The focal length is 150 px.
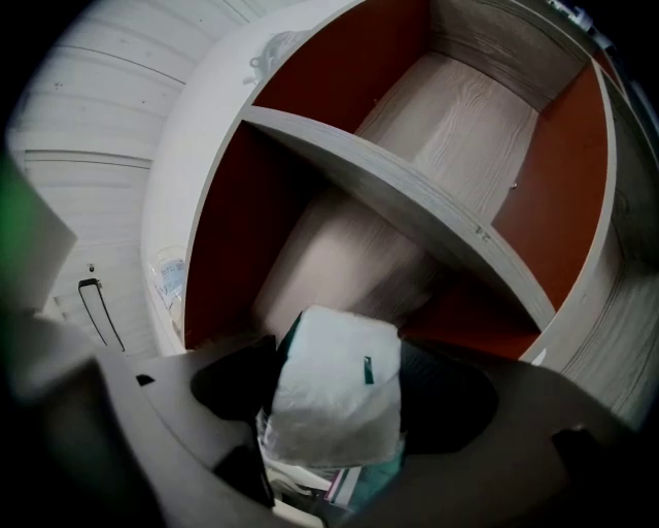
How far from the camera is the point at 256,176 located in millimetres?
115

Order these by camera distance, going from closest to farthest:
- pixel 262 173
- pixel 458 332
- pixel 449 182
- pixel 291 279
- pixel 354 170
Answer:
pixel 354 170 → pixel 458 332 → pixel 262 173 → pixel 449 182 → pixel 291 279

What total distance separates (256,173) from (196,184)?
40.7 cm

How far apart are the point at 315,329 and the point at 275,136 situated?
12.0 cm

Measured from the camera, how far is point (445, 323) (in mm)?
112

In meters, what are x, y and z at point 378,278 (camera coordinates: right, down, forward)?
(0.057, 0.019, 0.188)

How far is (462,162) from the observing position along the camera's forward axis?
13.0 centimetres

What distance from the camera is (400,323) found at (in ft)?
0.608

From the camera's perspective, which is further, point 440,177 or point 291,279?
point 291,279

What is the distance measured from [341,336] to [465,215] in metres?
0.077

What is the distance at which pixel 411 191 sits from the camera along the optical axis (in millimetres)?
47

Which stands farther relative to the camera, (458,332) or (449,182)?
(449,182)

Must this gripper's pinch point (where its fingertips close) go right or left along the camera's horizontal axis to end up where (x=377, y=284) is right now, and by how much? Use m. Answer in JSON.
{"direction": "right", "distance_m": 0.063}

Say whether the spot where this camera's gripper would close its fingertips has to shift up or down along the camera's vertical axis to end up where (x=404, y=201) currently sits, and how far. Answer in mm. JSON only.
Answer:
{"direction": "up", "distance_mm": 78}

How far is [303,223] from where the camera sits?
8.43 inches

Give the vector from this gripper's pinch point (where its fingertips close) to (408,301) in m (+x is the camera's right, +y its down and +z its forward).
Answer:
(0.100, -0.006, 0.072)

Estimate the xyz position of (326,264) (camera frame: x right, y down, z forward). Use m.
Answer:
(-0.007, 0.002, 0.210)

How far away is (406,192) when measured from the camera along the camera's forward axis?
48 mm

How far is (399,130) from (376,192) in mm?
156

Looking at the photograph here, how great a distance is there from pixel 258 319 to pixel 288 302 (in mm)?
90

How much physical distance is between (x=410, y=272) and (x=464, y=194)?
0.368 ft

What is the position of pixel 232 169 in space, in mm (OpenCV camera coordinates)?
(-73, -69, 93)

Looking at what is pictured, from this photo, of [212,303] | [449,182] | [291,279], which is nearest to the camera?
[449,182]

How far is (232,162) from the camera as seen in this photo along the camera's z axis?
8.9cm

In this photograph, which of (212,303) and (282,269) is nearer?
(212,303)

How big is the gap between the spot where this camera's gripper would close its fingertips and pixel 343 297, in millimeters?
104

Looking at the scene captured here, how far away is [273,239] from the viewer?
200 mm
